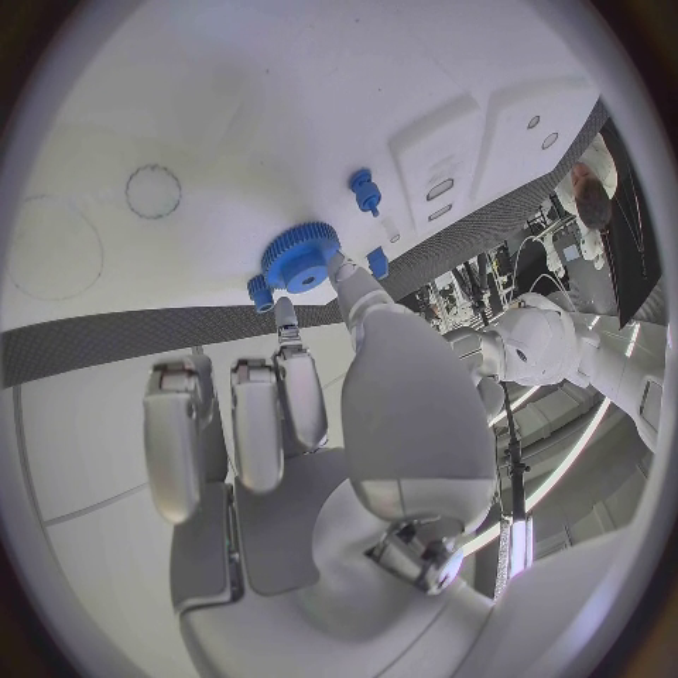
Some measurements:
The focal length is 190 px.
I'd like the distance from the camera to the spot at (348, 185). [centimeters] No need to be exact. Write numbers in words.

Ten centimetres.

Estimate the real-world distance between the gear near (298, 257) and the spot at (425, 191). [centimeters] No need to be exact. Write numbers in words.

Ten centimetres.

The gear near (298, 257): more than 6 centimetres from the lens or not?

Yes.

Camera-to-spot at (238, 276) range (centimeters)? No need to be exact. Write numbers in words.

Thirteen centimetres.

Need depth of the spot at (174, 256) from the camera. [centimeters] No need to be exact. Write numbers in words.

Eight centimetres.

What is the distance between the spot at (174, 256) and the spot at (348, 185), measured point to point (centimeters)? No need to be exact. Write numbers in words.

Ten centimetres.

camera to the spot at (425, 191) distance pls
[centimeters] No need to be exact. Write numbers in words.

Eleven centimetres.

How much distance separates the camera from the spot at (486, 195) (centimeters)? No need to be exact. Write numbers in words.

Fifteen centimetres.

